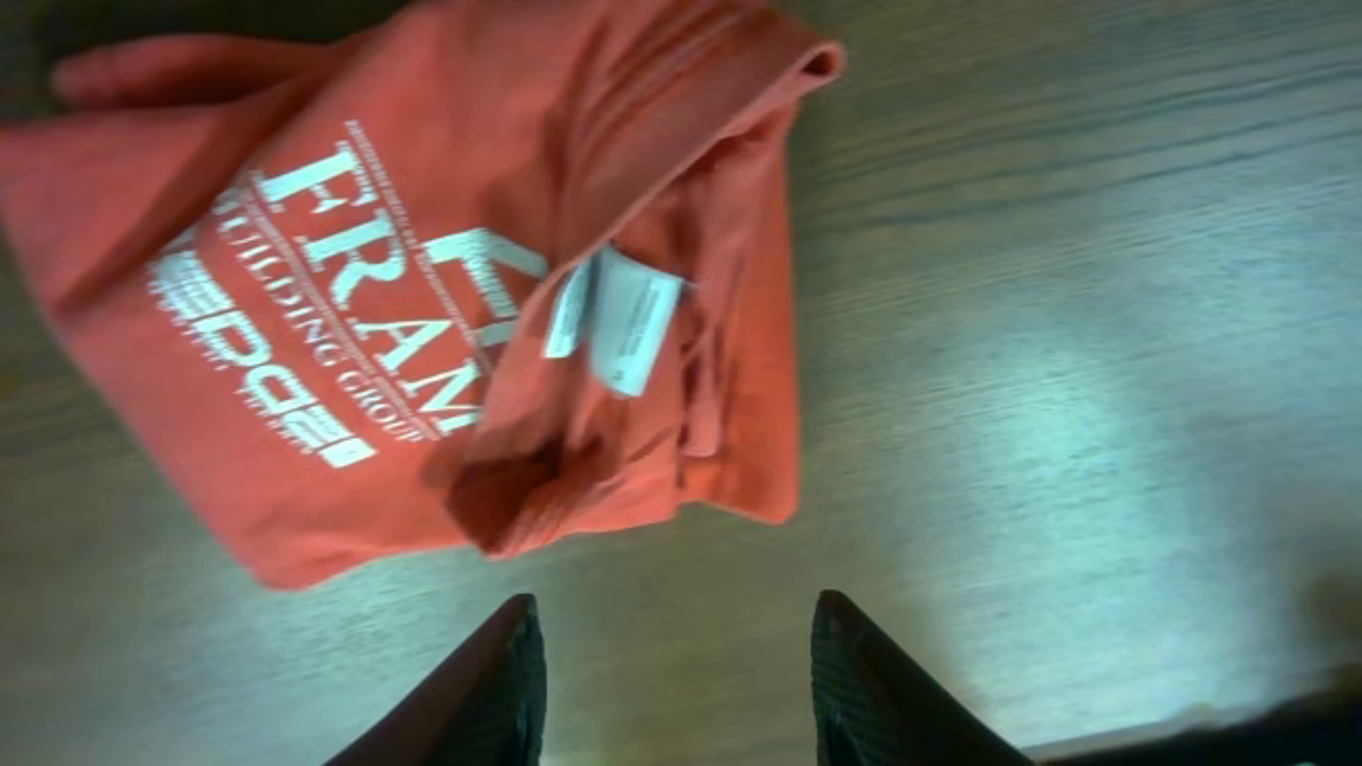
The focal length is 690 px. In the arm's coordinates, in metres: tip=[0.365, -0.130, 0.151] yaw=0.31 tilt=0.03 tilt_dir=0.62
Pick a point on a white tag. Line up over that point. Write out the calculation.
White tag: at (635, 290)
Where the gripper would land: (671, 333)
Offset right in the picture ≈ -0.009 m
Offset up in the picture ≈ 0.017 m
Picture right, in the arm's axes = (cos(yaw), sin(yaw)) = (cos(0.31), sin(0.31)) = (0.952, 0.305)
Picture up, in the arm's axes = (-sin(yaw), cos(yaw)) = (-0.305, 0.952)
Move = offset right × picture right + offset up × picture up = -0.009 × (0.952, 0.305) + 0.017 × (-0.305, 0.952) = (-0.014, 0.013) m
Target = tip + move = (0.365, -0.130) + (-0.014, 0.013) = (0.351, -0.117) m
Length of the move = √((-0.014)² + 0.013²) = 0.019 m
Lined up before the move (within 0.02 m)? 0.019 < 0.02, so yes
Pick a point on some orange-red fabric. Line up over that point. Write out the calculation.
Orange-red fabric: at (309, 215)
Where the gripper would land: (671, 333)
Offset right in the picture ≈ -0.091 m
Offset up in the picture ≈ 0.034 m
Picture right, in the arm's axes = (cos(yaw), sin(yaw)) = (cos(0.31), sin(0.31)) = (0.952, 0.305)
Picture up, in the arm's axes = (-sin(yaw), cos(yaw)) = (-0.305, 0.952)
Move = offset right × picture right + offset up × picture up = -0.091 × (0.952, 0.305) + 0.034 × (-0.305, 0.952) = (-0.097, 0.005) m
Target = tip + move = (0.365, -0.130) + (-0.097, 0.005) = (0.268, -0.125) m
Length of the move = √((-0.097)² + 0.005²) = 0.097 m
Lined up before the move (within 0.02 m)? 0.097 ≥ 0.02, so no
